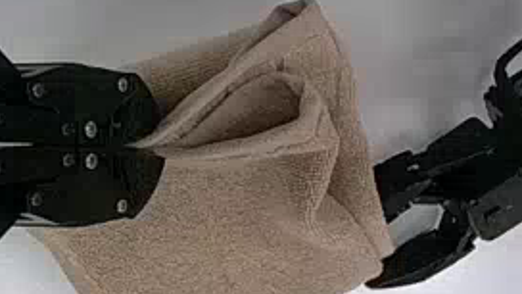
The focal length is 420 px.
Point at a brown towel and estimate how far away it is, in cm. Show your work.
Location: (256, 237)
Edge pixels: (58, 259), (359, 127)
Apparent size = √((359 - 58)² + (259 - 127)²) = 329 px
Real size ≈ 18.7 cm
Depth = focal length · real size / apparent size = 420 · 18.7 / 329 = 23.9 cm
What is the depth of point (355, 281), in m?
0.296
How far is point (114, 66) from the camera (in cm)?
22.9
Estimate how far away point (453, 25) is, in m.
0.316
